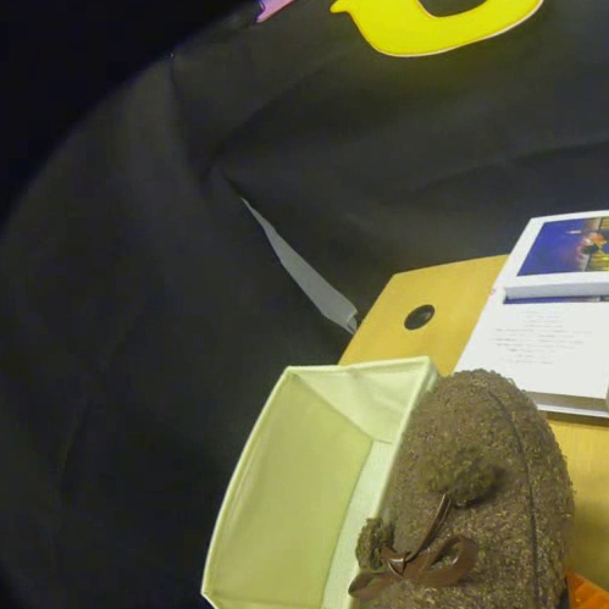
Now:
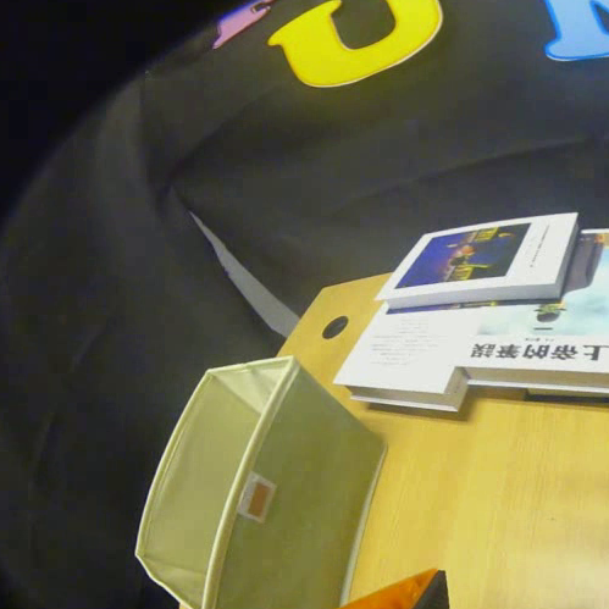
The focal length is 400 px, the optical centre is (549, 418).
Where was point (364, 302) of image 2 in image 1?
[454, 290]
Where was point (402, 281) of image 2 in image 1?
[523, 268]
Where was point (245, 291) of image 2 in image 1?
[298, 277]
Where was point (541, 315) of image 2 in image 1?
out of view
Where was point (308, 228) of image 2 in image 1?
[377, 211]
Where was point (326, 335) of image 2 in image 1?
[409, 325]
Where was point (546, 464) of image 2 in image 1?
out of view
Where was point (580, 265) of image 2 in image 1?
out of view
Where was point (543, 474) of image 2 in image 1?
out of view
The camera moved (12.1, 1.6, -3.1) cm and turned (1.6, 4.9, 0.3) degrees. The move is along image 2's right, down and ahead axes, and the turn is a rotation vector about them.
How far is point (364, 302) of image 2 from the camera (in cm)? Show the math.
Same point in image 1: (454, 290)
Lens distortion: too large to triangulate
Depth ≈ 67.4 cm
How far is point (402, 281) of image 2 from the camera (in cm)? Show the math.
Same point in image 1: (523, 268)
Lens distortion: too large to triangulate
Depth ≈ 46.4 cm
